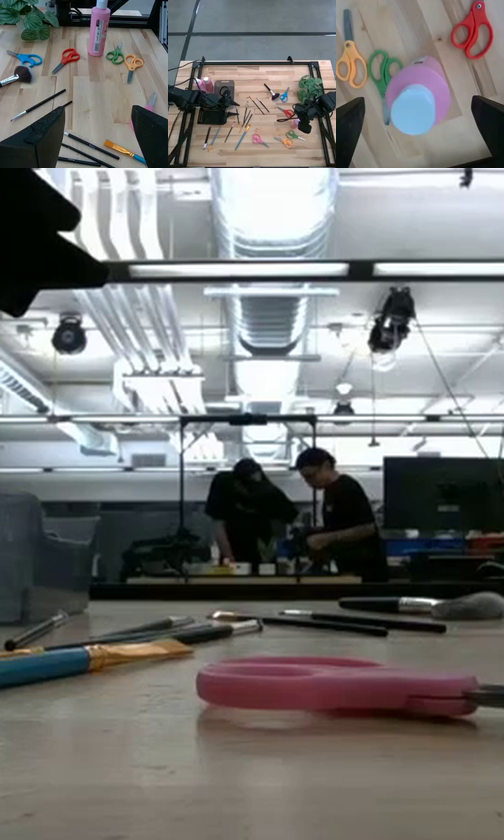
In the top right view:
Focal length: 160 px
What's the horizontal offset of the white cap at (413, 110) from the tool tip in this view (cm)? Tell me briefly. 0.7 centimetres to the left or so.
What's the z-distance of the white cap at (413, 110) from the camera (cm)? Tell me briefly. That's 10.1 centimetres.
